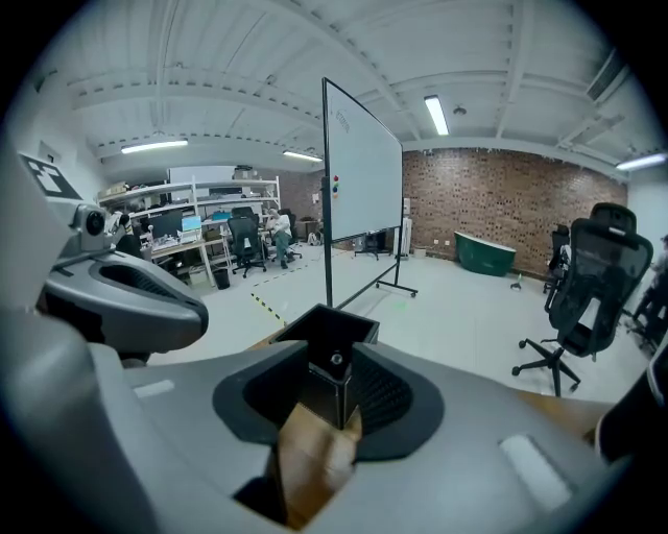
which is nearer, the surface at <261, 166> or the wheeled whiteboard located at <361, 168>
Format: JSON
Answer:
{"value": "wheeled whiteboard located at <361, 168>"}
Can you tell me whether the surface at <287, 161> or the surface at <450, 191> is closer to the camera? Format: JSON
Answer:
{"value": "surface at <450, 191>"}
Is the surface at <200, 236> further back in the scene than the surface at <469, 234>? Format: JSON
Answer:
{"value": false}
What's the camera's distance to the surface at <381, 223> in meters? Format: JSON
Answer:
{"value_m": 1.24}
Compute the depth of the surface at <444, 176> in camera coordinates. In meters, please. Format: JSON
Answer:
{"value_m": 2.72}
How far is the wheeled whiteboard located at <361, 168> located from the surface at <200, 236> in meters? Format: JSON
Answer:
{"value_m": 2.64}
